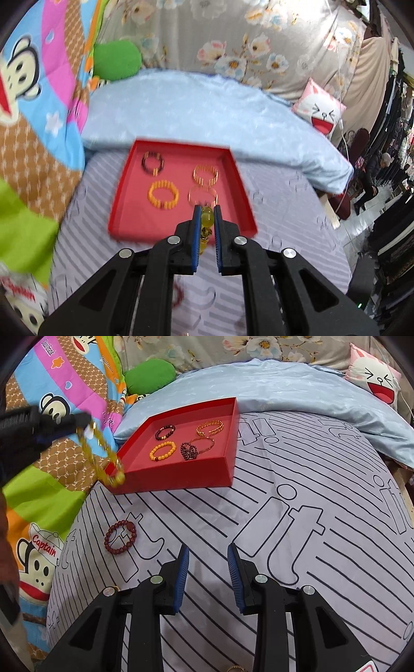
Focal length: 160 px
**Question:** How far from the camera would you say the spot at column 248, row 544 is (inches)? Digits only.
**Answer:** 6.2

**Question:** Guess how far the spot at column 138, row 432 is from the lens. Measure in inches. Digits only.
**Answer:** 13.1

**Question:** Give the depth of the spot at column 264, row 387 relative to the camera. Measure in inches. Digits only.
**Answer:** 13.4

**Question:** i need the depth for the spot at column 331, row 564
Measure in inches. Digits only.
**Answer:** 4.6

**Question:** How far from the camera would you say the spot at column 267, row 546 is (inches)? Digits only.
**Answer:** 5.9

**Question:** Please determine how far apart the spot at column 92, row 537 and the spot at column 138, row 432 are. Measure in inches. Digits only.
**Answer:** 10.4

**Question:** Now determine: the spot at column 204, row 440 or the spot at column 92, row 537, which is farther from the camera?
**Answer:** spot at column 204, row 440

